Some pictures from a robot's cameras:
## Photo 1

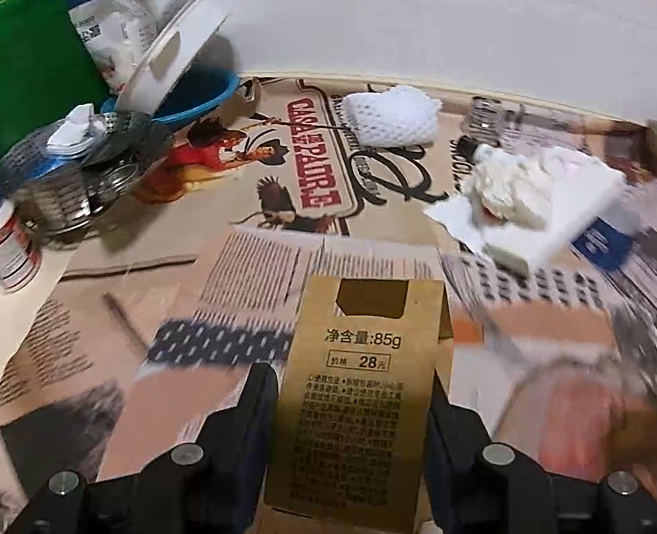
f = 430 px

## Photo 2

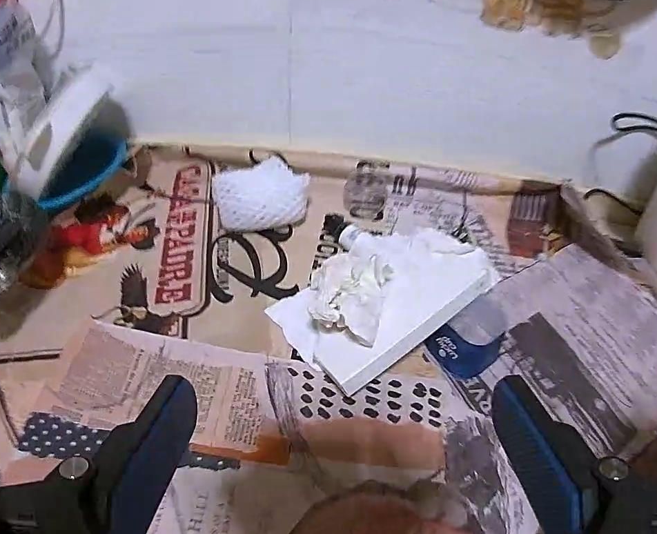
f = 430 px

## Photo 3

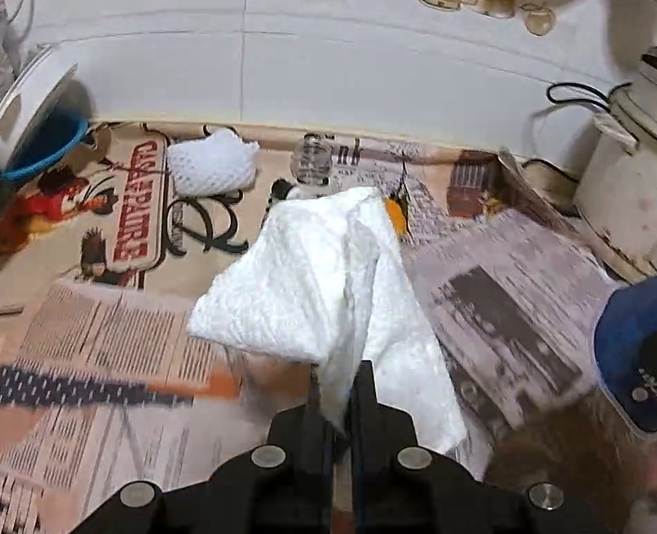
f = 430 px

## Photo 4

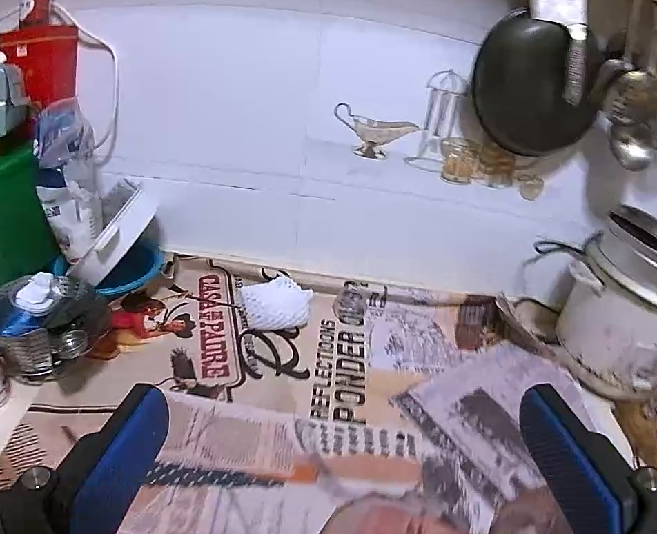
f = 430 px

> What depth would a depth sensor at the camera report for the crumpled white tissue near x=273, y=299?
Its depth is about 61.0 centimetres.
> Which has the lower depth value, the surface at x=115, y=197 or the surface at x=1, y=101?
The surface at x=1, y=101 is closest.
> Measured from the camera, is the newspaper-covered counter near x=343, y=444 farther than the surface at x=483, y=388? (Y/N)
N
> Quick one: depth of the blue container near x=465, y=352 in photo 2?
Approximately 33.2 centimetres.
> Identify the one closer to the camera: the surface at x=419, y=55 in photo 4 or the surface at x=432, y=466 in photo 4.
That would be the surface at x=432, y=466 in photo 4.
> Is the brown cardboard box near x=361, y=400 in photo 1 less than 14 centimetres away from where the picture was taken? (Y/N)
Y
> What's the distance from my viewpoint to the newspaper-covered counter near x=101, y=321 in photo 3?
About 34.0 centimetres.
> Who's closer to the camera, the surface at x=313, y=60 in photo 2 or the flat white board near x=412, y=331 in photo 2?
It looks like the flat white board near x=412, y=331 in photo 2 is nearer.
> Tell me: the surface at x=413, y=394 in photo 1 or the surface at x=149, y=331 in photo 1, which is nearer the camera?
The surface at x=413, y=394 in photo 1 is closest.
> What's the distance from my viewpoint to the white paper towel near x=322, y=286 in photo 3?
It's 11.6 centimetres away.
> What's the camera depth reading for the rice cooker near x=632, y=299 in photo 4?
The depth is 49.3 centimetres.
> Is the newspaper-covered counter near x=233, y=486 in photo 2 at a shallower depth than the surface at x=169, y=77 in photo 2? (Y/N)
Y
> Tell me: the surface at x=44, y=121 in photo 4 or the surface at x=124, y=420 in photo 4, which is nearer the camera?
The surface at x=124, y=420 in photo 4.
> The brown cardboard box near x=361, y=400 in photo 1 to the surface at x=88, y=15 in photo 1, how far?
Straight line: 46.7 centimetres.
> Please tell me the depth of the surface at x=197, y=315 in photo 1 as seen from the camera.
30.3 centimetres, roughly.
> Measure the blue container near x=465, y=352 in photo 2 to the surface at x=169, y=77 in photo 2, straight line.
47.1 centimetres or so.
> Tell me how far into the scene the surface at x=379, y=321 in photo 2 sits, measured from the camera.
31.7 centimetres or so.
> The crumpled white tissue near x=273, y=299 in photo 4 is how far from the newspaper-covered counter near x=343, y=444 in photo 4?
About 23.9 centimetres apart.
